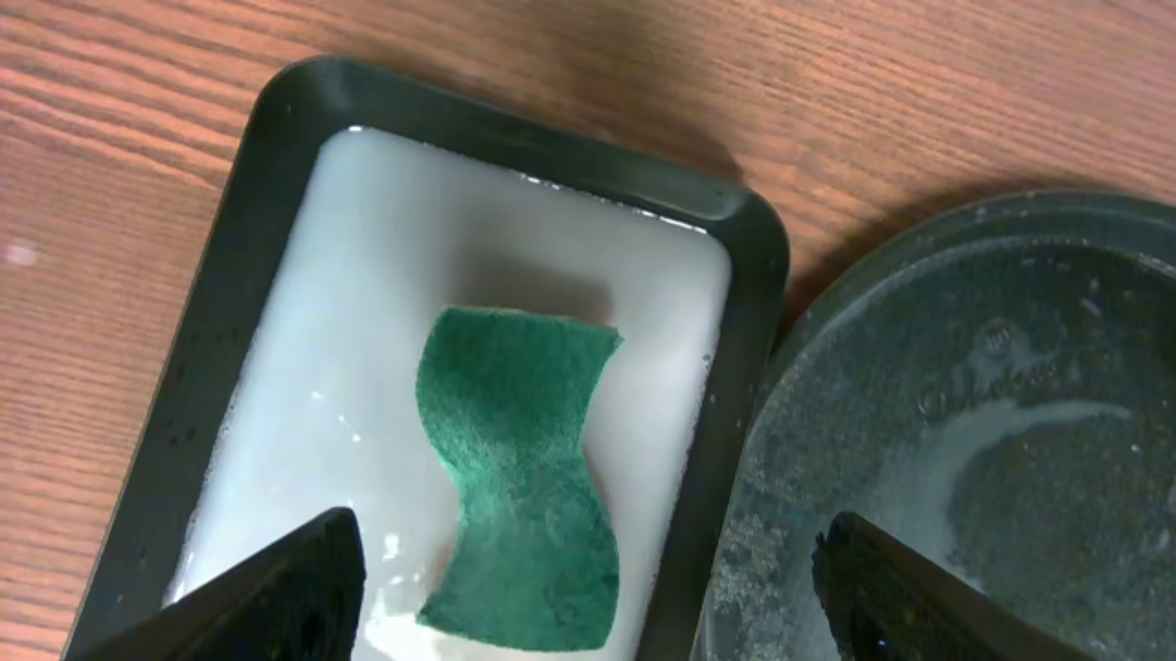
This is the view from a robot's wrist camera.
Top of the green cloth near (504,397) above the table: 32 mm
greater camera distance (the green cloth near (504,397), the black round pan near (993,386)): the black round pan
